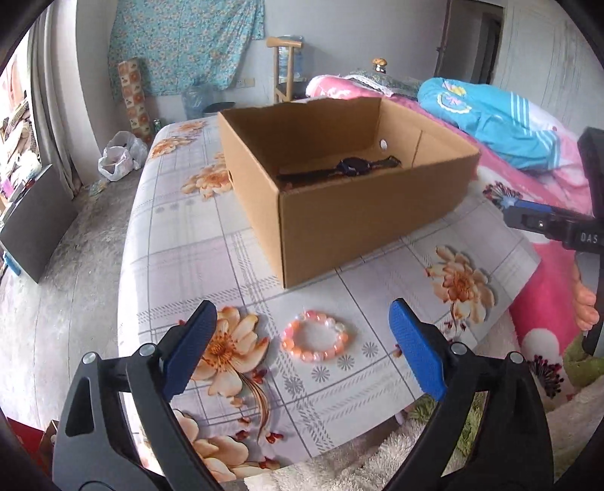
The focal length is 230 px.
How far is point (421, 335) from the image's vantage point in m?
0.08

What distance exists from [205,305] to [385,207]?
6.60 inches

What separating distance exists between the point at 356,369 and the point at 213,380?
0.12 meters

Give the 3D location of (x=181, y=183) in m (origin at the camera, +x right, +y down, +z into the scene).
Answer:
(-0.201, -0.093, 0.334)

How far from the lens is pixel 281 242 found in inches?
6.66

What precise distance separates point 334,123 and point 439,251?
263 millimetres

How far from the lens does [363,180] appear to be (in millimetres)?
156

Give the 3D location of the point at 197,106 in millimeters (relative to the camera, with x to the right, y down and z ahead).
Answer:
(-849, -1063, 1483)

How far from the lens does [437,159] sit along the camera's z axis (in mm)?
310

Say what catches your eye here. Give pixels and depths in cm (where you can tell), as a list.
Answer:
- floral sheet (196, 242): 25.4 cm
- concrete floor (57, 272)
- black watch (340, 170): 35.1 cm
- open cardboard box (362, 212): 18.5 cm
- fluffy rug (378, 461)

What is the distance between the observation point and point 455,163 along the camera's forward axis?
0.675ft

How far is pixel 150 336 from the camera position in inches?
6.69

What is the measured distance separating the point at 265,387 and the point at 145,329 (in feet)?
0.42

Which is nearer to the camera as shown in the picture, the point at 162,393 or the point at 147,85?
the point at 162,393

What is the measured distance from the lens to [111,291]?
2.169 feet

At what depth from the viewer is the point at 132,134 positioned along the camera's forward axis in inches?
49.83

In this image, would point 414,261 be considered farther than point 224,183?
No

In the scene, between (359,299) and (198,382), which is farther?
(359,299)
